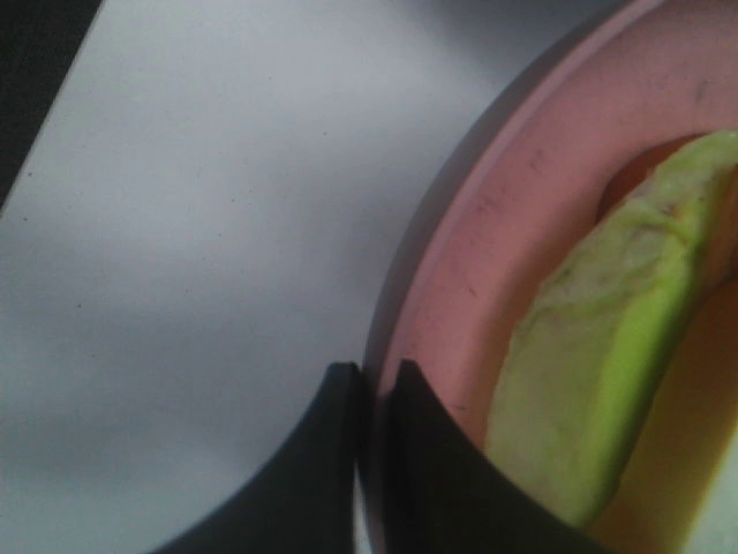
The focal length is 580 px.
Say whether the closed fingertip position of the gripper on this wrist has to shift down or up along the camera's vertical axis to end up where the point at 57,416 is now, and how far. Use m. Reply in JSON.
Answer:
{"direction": "down", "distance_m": 0.033}

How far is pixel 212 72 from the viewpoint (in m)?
0.225

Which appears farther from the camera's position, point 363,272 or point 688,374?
point 363,272

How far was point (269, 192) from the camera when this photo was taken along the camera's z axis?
0.248 metres

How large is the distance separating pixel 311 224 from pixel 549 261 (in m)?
0.146

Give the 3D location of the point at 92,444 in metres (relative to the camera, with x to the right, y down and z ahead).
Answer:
(-0.115, 0.079, 0.243)

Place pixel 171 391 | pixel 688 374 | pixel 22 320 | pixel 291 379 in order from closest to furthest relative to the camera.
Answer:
1. pixel 688 374
2. pixel 22 320
3. pixel 171 391
4. pixel 291 379

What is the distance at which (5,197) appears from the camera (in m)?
0.206

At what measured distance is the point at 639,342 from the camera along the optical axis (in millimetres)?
117

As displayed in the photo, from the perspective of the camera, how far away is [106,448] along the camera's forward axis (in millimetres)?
245

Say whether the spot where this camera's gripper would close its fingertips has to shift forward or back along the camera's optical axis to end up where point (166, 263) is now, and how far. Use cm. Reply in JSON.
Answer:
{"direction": "forward", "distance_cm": 11.6}

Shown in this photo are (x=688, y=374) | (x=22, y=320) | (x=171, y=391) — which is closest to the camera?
(x=688, y=374)

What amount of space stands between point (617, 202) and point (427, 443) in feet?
0.246

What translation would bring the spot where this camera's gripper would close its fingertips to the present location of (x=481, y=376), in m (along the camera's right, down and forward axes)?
(0.026, -0.003, 0.013)

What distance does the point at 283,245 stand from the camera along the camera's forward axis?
25.7cm

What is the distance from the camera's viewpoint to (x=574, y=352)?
0.402 ft

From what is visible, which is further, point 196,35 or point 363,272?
point 363,272

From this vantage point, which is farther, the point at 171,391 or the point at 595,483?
the point at 171,391

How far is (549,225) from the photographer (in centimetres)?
12.8

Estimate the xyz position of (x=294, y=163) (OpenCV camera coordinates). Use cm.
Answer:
(-3.2, -4.0, 24.9)

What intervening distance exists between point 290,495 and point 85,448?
20.8 centimetres

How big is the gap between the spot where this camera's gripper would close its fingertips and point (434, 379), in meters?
0.016

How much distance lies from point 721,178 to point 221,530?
0.112 m

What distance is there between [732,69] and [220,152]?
0.176 meters

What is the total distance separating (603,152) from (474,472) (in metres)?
0.079

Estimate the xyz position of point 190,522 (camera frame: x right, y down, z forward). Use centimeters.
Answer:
(-8.4, 12.5, 27.3)

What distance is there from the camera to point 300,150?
0.249 metres
